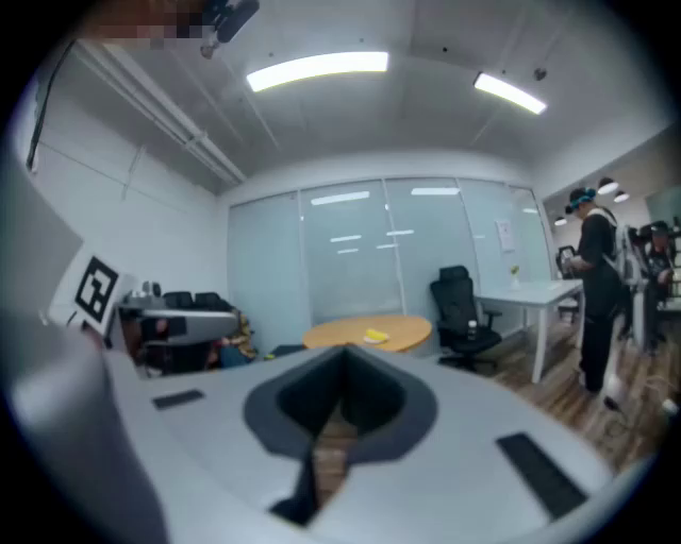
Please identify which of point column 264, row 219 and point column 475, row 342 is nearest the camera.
Between point column 264, row 219 and point column 475, row 342, the one closer to the camera is point column 475, row 342.
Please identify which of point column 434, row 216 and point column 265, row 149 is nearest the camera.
Between point column 434, row 216 and point column 265, row 149, the one closer to the camera is point column 434, row 216.
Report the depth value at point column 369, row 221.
The depth of point column 369, row 221 is 184 centimetres.
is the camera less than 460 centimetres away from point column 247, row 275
yes
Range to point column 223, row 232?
The z-distance from the camera to point column 223, row 232 is 196 centimetres.
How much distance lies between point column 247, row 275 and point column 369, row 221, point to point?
The straight-line distance between point column 247, row 275 and point column 369, row 221 is 169 centimetres.
